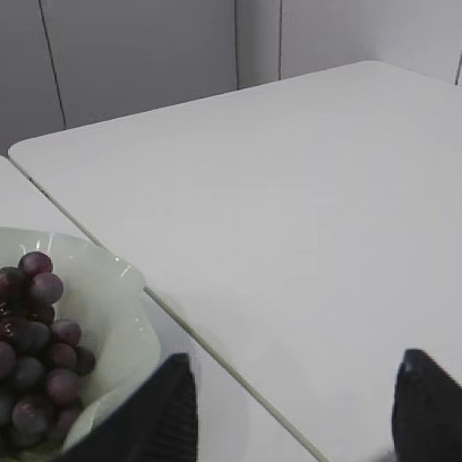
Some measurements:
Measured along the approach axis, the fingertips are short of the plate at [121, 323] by 17.8 centimetres.
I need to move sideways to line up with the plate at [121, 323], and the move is 9.6 centimetres to the left.
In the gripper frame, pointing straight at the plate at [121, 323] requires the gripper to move down.
